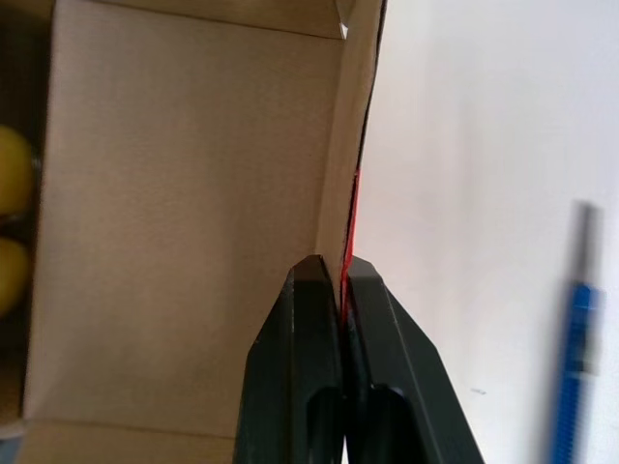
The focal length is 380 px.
the point at (472, 231) z-depth: 19.1 cm
nearer to lens (the point at (582, 260) / the point at (93, 384)): the point at (93, 384)
measured depth of the point at (47, 414): 12.4 cm
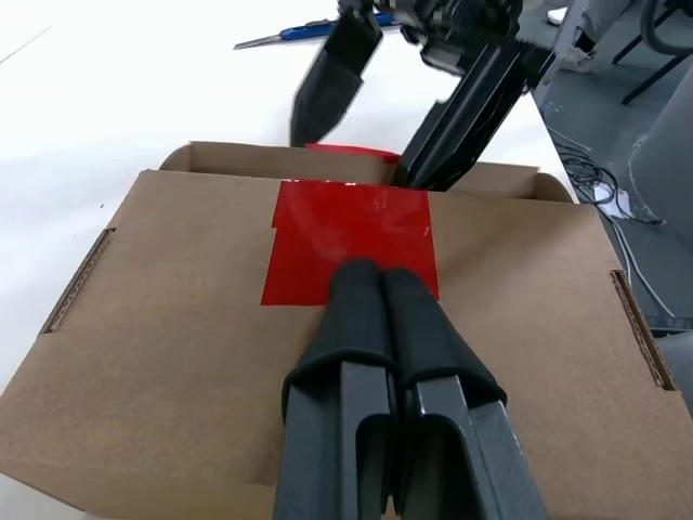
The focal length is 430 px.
the blue cutter at pixel (309, 30) z-depth: 34.6 cm
nearer to lens (the red tape at pixel (352, 242) / the point at (349, 373)): the point at (349, 373)
measured depth of the point at (154, 81): 30.4 cm
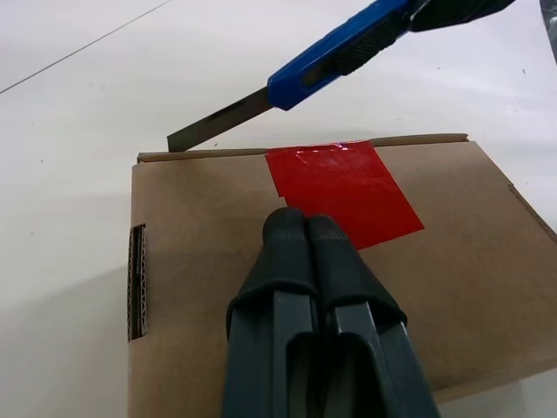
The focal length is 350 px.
the point at (239, 250) z-depth: 10.4 cm
nearer to lens (the point at (416, 262) / the point at (416, 138)): the point at (416, 262)
measured depth of the tape at pixel (345, 191): 12.8 cm
